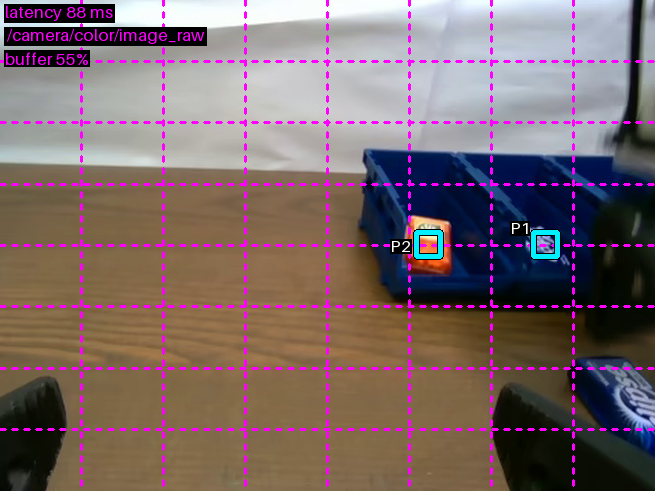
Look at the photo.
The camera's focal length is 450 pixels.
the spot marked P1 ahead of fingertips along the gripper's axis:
12.5 inches
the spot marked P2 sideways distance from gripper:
right 4.7 inches
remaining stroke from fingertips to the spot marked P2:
11.2 inches
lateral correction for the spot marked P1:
right
